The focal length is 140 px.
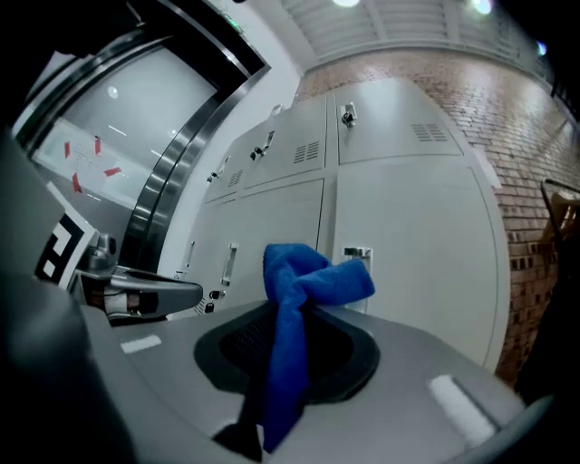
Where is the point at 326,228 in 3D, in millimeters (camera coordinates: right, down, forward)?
(62, -5, 229)

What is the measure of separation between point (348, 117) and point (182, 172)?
71.2 cm

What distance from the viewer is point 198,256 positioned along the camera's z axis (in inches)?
17.05

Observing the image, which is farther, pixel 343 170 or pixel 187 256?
pixel 187 256

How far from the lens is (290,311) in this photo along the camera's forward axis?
9.1 cm

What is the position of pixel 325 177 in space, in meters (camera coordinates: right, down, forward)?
(0.073, -0.113, 0.267)

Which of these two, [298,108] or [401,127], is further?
[298,108]

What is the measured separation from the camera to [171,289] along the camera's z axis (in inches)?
4.17

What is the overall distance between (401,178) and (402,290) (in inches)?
7.04

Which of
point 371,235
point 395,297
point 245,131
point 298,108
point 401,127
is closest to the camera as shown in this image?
point 395,297

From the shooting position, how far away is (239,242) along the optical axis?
13.19 inches

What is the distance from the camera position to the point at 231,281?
0.305 meters

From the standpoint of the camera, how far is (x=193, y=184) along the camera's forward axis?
22.59 inches

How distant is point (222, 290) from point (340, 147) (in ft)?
1.468

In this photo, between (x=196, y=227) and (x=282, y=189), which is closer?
(x=282, y=189)

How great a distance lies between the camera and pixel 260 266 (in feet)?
0.899

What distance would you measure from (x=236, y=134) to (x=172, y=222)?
0.672 m

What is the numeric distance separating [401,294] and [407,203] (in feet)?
0.438

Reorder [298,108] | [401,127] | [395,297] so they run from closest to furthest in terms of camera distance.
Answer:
[395,297] → [401,127] → [298,108]

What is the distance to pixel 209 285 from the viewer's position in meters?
0.347

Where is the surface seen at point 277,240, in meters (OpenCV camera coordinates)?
(-0.026, 0.018, 0.274)

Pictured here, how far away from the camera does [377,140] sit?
0.231 meters

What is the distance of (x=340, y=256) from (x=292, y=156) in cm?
29.4
